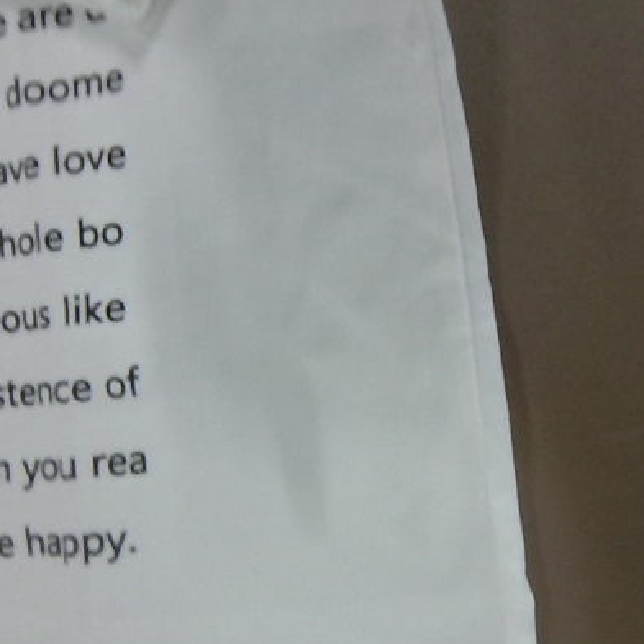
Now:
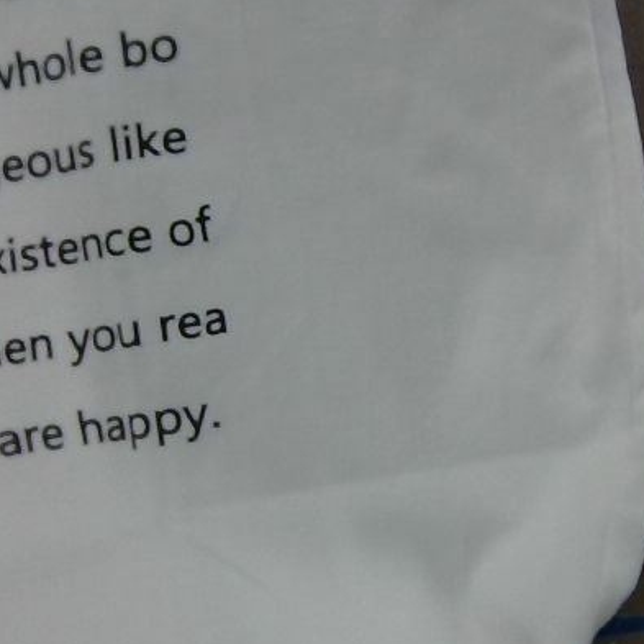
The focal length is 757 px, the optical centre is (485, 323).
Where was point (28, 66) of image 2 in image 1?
[7, 241]
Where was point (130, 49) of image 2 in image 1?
[85, 233]
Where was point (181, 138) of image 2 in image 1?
[120, 308]
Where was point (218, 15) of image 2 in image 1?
[157, 208]
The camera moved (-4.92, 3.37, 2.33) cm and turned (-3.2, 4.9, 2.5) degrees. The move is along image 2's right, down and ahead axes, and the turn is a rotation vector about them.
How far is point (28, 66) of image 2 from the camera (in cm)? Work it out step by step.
Match in image 1: (7, 241)
Lens distortion: small
Corrected for the turn = (7, 241) rotated by (3.2, -4.9, -2.5) degrees = (-97, 215)
Parallax in y = 215 - 66 = 149 px
Pixels from centre = 215 - 323 = -108 px
Depth = (focal length * move down - pixels from centre * move ahead) / parallax = (757 * 3.37 - (-108) * 2.33) / 149 = (2551.09 - (-251.64)) / 149 = 2802.73 / 149 = 18.8 cm
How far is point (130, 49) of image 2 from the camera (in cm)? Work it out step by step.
Match in image 1: (85, 233)
Lens distortion: small
Corrected for the turn = (85, 233) rotated by (3.2, -4.9, -2.5) degrees = (-10, 204)
Parallax in y = 204 - 49 = 155 px
Pixels from centre = 204 - 323 = -119 px
Depth = (focal length * move down - pixels from centre * move ahead) / parallax = (757 * 3.37 - (-119) * 2.33) / 155 = (2551.09 - (-277.27)) / 155 = 2828.36 / 155 = 18.2 cm
